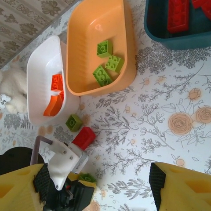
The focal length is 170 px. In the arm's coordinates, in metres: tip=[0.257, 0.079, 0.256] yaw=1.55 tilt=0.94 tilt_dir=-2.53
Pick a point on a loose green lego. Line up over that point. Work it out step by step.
Loose green lego: pixel (73, 122)
Where the gripper would land: (193, 156)
Error right in the image ≈ -0.255 m
Error up in the image ≈ 0.085 m
Image right, in the arm's axes = (cos(yaw), sin(yaw)) = (cos(1.55), sin(1.55)) = (0.021, 1.000)
Image up, in the arm's axes = (-sin(yaw), cos(yaw)) = (-1.000, 0.021)
Move = error right × image right + error up × image up = -0.255 × (0.021, 1.000) + 0.085 × (-1.000, 0.021) = (-0.090, -0.253) m
Target = tip + move = (0.257, 0.079) + (-0.090, -0.253) = (0.167, -0.174) m
Length of the move = √((-0.090)² + (-0.253)²) = 0.269 m
Lined up to begin with (within 0.02 m)? 0.269 ≥ 0.02, so no
